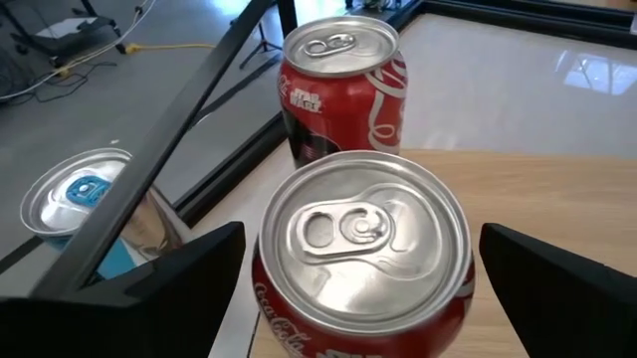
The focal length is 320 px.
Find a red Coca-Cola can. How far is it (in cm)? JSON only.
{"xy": [343, 70], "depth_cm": 13.7}
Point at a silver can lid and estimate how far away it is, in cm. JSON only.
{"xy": [339, 46], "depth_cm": 14.8}
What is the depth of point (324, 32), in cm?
15.7
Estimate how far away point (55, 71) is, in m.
2.35
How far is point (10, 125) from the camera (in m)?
1.99
